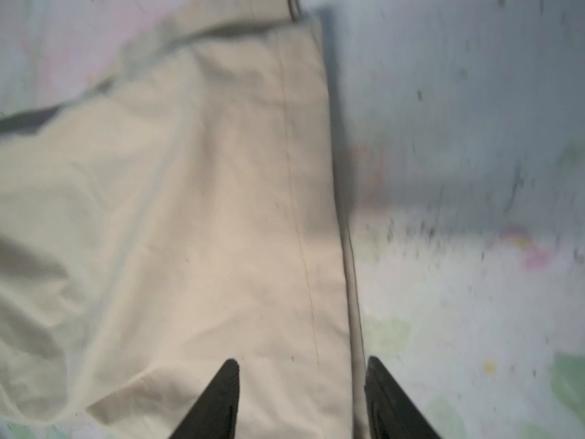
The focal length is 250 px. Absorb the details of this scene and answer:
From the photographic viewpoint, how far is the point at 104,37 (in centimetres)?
20.0

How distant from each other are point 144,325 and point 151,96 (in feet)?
0.49

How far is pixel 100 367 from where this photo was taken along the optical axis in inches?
7.30

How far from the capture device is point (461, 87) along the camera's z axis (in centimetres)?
13.0

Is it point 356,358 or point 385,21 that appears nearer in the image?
point 385,21

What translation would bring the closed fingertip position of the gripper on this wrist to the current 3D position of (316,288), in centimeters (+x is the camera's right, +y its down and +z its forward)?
(1.6, -1.0, 7.3)

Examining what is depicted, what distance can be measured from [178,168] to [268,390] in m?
0.16

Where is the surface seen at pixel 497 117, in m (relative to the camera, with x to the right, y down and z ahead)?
(0.106, -0.049, 0.127)

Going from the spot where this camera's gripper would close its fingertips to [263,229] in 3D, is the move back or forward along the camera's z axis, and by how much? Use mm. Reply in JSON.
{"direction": "forward", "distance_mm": 73}

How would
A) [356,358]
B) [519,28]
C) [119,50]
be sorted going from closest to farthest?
[519,28]
[356,358]
[119,50]

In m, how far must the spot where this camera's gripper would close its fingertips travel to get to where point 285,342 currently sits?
0.09

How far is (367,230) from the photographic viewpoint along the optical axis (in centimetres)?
15.4

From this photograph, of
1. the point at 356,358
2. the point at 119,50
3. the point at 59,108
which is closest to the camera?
the point at 356,358

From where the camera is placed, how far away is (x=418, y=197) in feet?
0.47

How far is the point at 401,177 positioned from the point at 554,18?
0.09 m

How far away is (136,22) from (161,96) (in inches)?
3.41

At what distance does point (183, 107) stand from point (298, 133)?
6.6cm

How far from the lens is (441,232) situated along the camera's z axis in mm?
141

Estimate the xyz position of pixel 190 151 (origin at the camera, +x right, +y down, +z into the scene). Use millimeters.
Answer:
(-58, -36, 145)

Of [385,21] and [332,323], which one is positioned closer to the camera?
[385,21]

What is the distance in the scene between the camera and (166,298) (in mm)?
183

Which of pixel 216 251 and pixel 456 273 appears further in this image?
pixel 216 251

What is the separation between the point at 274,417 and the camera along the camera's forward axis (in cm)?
18.5

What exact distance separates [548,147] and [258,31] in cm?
17.0

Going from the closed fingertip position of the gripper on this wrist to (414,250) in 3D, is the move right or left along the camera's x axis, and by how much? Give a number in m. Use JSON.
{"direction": "right", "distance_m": 0.073}

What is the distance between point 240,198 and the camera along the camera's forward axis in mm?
160

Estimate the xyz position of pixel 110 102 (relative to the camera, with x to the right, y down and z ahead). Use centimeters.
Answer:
(-11.2, -6.7, 15.7)
